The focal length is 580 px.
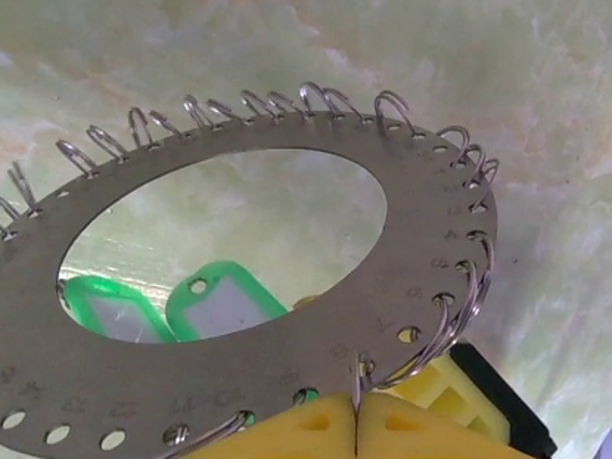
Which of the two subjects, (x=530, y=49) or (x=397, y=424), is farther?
(x=530, y=49)

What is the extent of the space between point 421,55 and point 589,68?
15.4cm

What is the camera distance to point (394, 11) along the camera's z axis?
29.4cm

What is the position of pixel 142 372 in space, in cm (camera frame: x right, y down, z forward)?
(-3.6, 3.1, 13.2)

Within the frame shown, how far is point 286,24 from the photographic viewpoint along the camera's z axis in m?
0.269

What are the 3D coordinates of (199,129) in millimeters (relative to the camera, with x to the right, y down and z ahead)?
(-45, -43, 252)

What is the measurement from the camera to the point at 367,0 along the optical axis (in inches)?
11.17

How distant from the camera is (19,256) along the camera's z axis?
183 mm

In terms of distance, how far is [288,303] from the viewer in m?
0.340

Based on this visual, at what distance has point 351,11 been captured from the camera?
0.926ft

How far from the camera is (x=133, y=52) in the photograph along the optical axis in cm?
24.3

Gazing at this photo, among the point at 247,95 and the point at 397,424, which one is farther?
the point at 247,95

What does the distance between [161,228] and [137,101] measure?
62mm

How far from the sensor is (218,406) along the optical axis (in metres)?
0.119

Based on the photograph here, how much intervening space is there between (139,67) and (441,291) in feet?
0.571

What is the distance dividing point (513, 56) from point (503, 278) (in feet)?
0.561

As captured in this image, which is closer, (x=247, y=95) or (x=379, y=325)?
(x=379, y=325)

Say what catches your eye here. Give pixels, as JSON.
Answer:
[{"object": "keyring", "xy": [438, 241]}]
